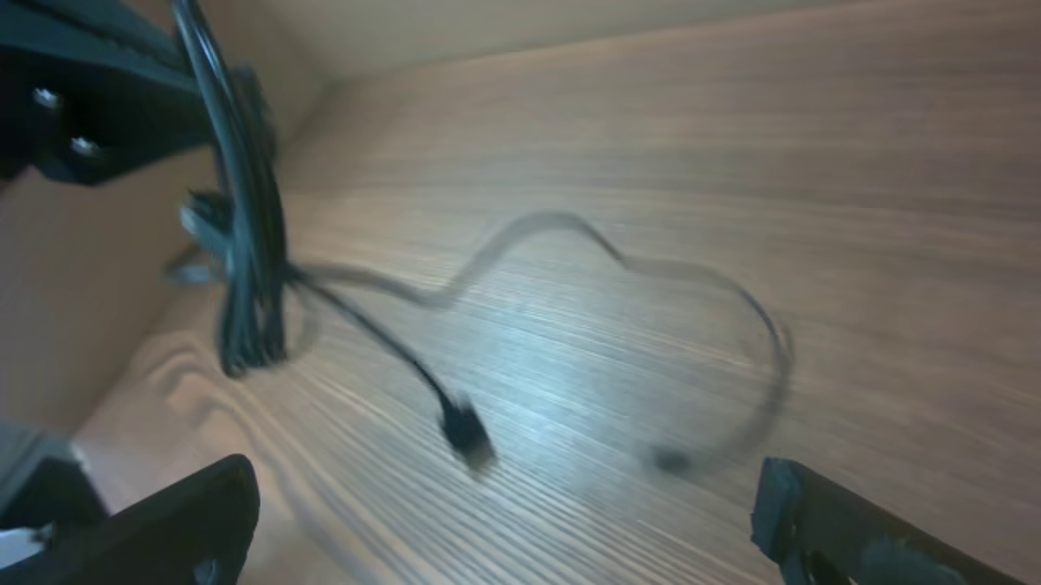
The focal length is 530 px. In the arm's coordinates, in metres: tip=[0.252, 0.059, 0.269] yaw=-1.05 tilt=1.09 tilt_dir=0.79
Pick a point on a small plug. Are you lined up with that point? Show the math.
Small plug: pixel (464, 431)
Where the gripper would land, going straight down: below the image
Offset right in the image ~ -0.203 m
Offset up in the image ~ 0.134 m
Image right, in the arm's axes = (cos(yaw), sin(yaw)) = (cos(-1.05), sin(-1.05)) = (0.498, -0.867)
Image up, in the arm's axes = (-sin(yaw), cos(yaw)) = (0.867, 0.498)
Move = offset right * image right + offset up * image up = -0.203 * (0.498, -0.867) + 0.134 * (0.867, 0.498) = (0.015, 0.243) m
Goal = tip + move = (0.252, 0.059) + (0.015, 0.243) = (0.267, 0.302) m
Distance to move = sqrt(0.015**2 + 0.243**2) = 0.243 m
Lined up (within 0.02 m)? 0.243 >= 0.02, so no
